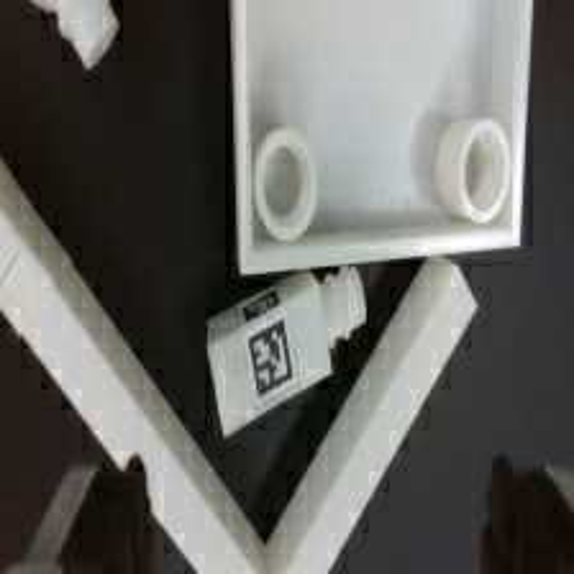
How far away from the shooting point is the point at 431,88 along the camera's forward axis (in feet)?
0.813

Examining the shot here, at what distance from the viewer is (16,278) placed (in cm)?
18.6

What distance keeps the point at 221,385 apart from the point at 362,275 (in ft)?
0.317

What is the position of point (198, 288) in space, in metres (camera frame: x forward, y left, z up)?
(0.234, 0.053, -0.002)

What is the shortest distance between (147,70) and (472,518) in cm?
27.1

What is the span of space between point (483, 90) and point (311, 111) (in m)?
0.112

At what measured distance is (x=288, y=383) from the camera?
220 millimetres

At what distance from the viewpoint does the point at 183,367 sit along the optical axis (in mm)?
237

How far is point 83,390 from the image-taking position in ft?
0.652

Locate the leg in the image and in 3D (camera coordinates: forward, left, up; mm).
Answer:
(270, 352), at (217, 11, -21)

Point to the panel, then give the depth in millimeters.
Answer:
(360, 65), 237 millimeters

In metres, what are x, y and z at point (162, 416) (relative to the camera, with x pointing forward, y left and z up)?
(0.224, 0.071, -0.042)

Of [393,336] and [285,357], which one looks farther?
[393,336]

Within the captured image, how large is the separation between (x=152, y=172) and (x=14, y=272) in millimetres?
70

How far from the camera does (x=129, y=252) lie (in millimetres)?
224

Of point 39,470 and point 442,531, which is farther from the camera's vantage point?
point 442,531

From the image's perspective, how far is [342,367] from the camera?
257 mm

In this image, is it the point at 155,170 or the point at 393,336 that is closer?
the point at 155,170

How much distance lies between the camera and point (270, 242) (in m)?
0.228

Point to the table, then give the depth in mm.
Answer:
[103, 180], 218 mm
